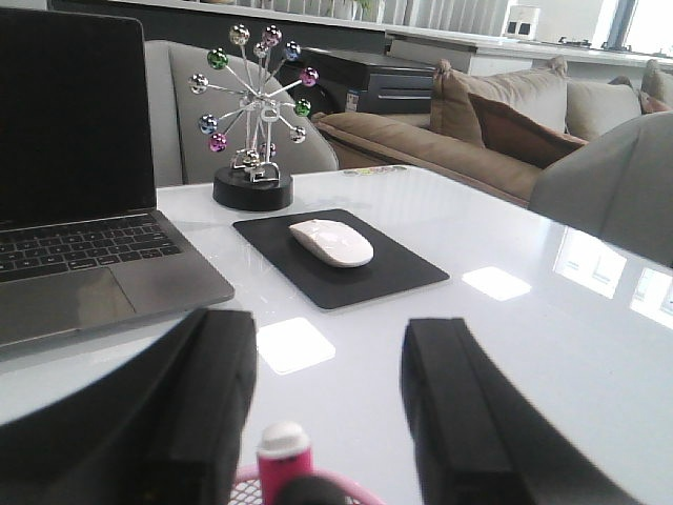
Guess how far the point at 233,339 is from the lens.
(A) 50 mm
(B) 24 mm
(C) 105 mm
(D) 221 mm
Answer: C
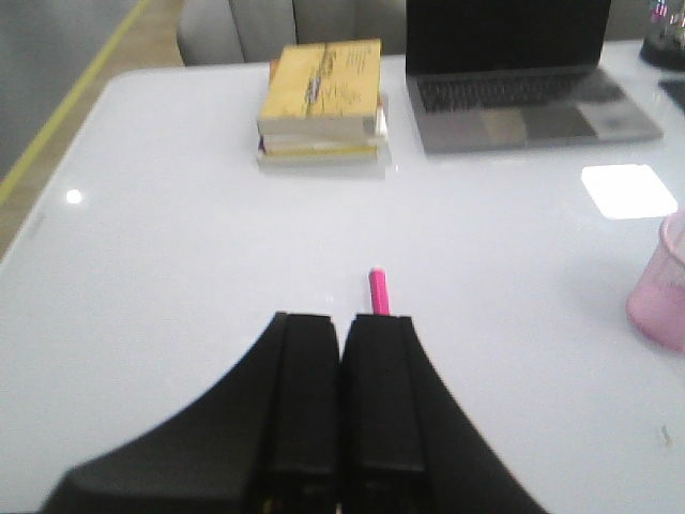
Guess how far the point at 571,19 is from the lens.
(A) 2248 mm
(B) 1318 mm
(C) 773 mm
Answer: C
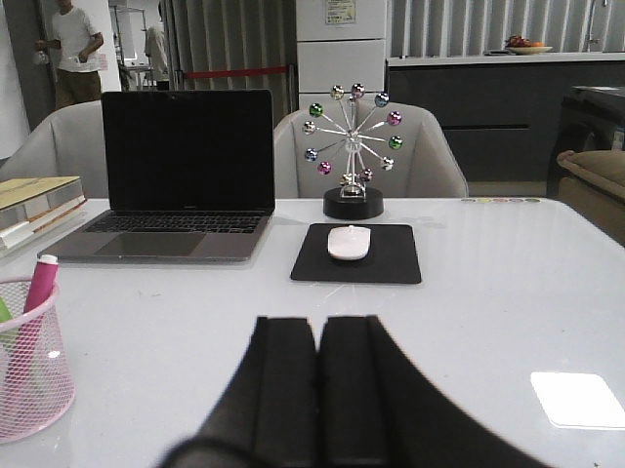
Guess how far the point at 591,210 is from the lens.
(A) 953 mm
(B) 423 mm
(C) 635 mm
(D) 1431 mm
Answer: D
